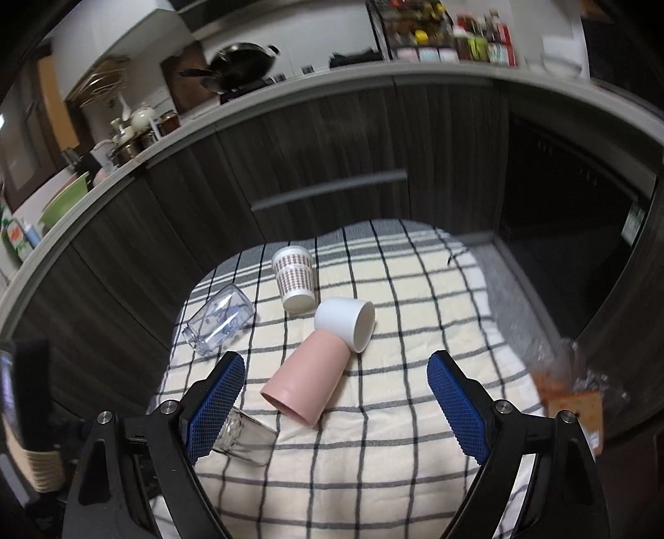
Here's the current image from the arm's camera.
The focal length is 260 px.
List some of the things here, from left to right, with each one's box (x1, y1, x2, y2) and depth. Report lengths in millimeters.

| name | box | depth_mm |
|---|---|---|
| checkered tablecloth | [153, 221, 541, 539] | 234 |
| clear drinking glass | [182, 284, 255, 355] | 376 |
| clear drinking glass | [213, 407, 277, 466] | 221 |
| pink cup | [261, 330, 351, 427] | 255 |
| white cup | [271, 246, 316, 314] | 406 |
| patterned paper cup | [276, 265, 316, 314] | 387 |
| white cup | [314, 297, 375, 353] | 303 |

